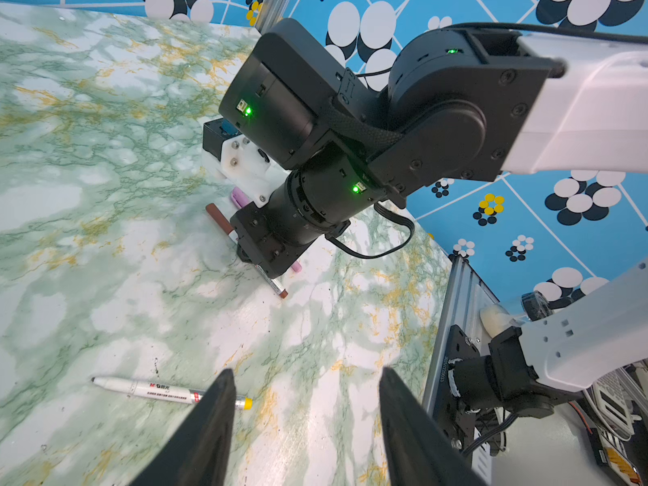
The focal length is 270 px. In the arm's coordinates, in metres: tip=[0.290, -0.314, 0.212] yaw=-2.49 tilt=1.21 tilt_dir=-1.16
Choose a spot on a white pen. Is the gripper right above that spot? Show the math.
White pen: pixel (139, 389)
Where the gripper would land: (176, 427)
Error right in the image ≈ -0.036 m
Error up in the image ≈ 0.021 m
Image right, in the arm's axes = (cos(yaw), sin(yaw)) = (cos(-2.49), sin(-2.49)) = (-0.795, -0.606)
Image up, in the arm's axes = (-sin(yaw), cos(yaw)) = (0.606, -0.795)
Move = error right * image right + error up * image up = -0.036 * (-0.795, -0.606) + 0.021 * (0.606, -0.795) = (0.041, 0.005) m
New position = tip + move = (0.290, -0.314) + (0.041, 0.005) = (0.331, -0.309) m
Length of the move = sqrt(0.041^2 + 0.005^2) = 0.041 m
Lined up (within 0.02 m)? 0.041 >= 0.02, so no
